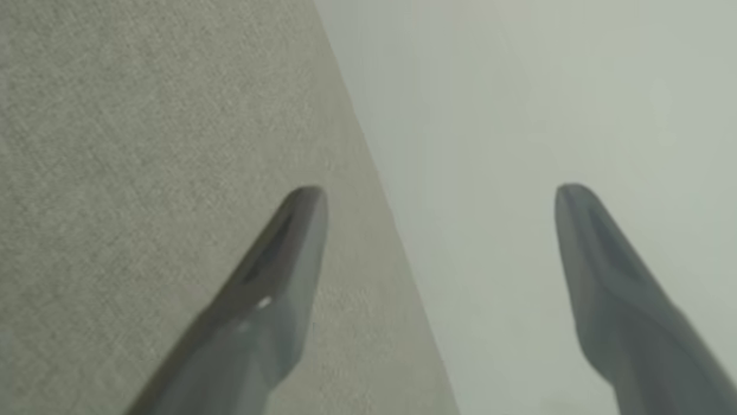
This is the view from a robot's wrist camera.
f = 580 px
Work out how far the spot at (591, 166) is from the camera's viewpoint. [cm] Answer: approx. 65.4 cm
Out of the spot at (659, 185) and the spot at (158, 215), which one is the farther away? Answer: the spot at (659, 185)
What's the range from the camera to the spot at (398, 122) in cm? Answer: approx. 67.1 cm
